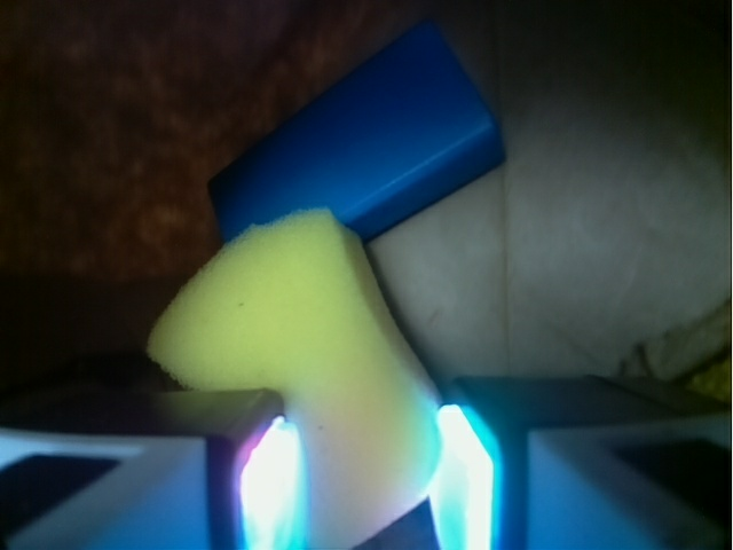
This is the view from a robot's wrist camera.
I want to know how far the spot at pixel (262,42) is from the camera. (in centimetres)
I'd estimate 8.1 cm.
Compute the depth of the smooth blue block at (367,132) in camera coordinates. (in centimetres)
Maybe 7.8 cm.
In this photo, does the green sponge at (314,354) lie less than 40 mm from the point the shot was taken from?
No.
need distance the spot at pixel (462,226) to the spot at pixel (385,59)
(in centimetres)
About 3.9 cm, straight-line.
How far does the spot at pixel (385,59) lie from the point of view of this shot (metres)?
Close to 0.078 m.
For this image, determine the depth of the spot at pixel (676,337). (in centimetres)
Somewhere near 6.0 cm.
